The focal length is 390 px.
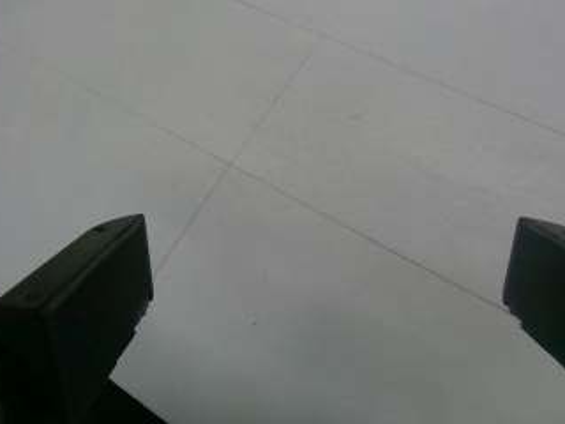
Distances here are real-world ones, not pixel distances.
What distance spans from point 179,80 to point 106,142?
0.05 metres

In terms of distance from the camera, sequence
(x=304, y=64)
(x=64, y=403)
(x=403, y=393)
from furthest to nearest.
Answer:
1. (x=304, y=64)
2. (x=403, y=393)
3. (x=64, y=403)

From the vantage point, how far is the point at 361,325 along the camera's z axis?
16.3 cm

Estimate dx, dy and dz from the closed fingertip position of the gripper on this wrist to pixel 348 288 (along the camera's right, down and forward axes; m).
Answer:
(0.018, 0.027, 0.056)

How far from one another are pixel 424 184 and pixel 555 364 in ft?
0.30

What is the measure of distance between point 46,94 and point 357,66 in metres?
0.17

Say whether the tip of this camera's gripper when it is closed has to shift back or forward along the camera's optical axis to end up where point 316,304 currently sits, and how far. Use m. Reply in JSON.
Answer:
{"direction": "forward", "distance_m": 0.055}

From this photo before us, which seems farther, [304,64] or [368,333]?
[304,64]

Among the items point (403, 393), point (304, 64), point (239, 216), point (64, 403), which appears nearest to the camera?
point (64, 403)

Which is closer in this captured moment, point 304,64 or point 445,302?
point 445,302

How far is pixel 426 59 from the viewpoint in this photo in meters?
0.20

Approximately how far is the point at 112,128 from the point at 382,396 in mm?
185

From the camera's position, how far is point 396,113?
0.639 ft

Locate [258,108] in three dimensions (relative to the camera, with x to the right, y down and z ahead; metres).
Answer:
(-0.012, -0.055, 0.203)

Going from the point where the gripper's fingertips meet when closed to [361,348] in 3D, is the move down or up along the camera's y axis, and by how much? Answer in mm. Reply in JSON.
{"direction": "down", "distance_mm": 51}

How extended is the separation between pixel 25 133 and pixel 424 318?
0.735ft

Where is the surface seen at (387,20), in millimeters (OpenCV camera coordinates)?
(60, -109, 215)

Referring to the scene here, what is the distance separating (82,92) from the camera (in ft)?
0.71

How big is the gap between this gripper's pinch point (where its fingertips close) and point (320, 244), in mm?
65

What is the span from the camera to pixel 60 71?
22.3 cm

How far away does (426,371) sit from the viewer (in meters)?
0.15

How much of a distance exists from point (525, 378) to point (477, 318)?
0.03 metres

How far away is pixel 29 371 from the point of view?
61mm

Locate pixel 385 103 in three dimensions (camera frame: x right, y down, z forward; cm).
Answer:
(5.4, -5.6, 19.7)

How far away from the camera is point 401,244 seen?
0.17 meters

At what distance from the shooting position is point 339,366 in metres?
0.16
